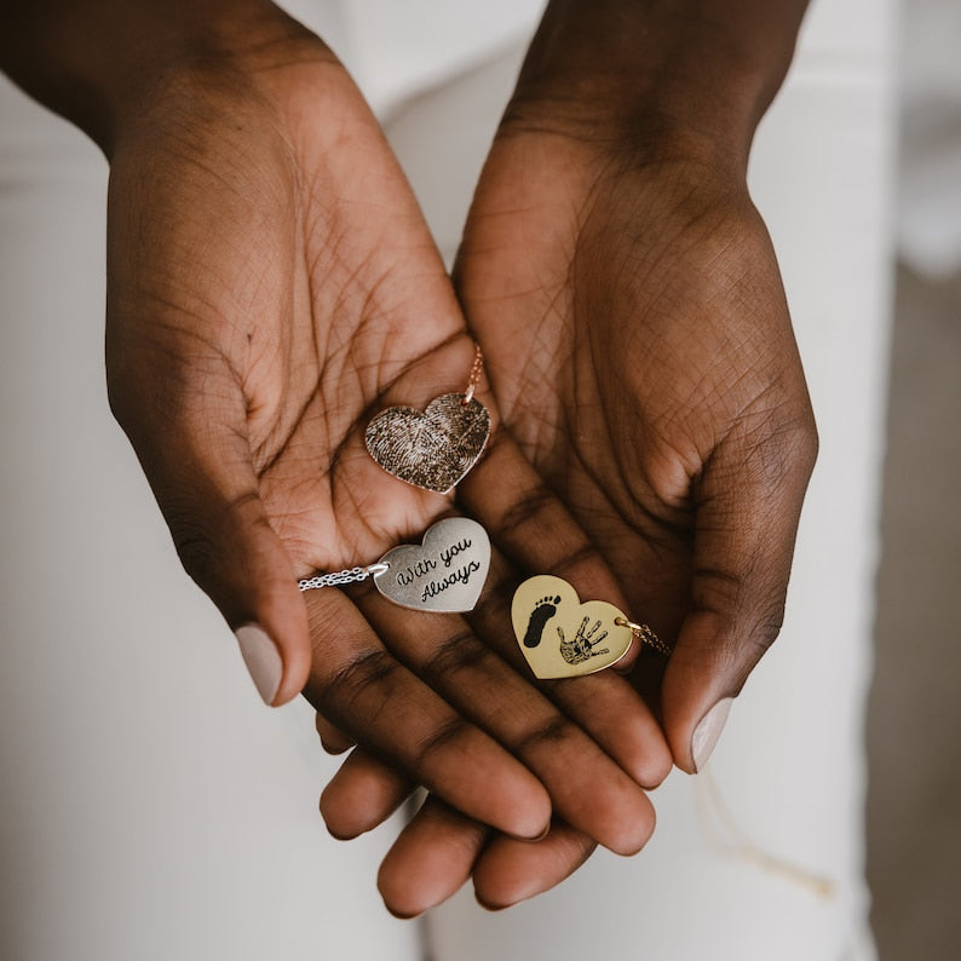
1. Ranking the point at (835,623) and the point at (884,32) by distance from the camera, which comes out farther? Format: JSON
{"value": "point at (884,32)"}
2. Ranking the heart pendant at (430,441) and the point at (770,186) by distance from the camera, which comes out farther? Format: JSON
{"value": "point at (770,186)"}
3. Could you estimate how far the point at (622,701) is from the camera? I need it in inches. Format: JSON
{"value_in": 11.4}
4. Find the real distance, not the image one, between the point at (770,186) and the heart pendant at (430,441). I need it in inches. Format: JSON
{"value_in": 4.7}
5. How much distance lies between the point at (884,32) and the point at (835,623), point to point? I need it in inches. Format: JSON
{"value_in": 6.4}
